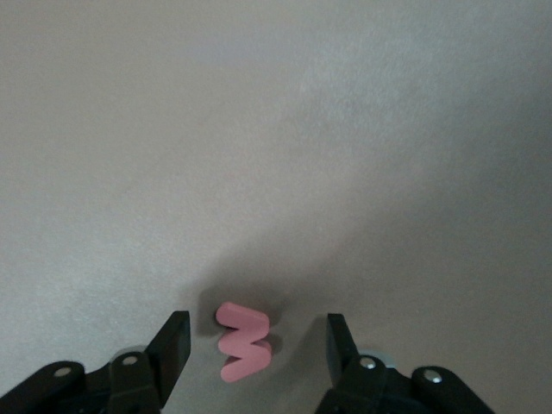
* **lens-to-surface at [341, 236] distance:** 16.0 centimetres
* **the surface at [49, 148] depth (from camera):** 16.2 centimetres
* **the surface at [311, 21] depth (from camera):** 15.7 centimetres
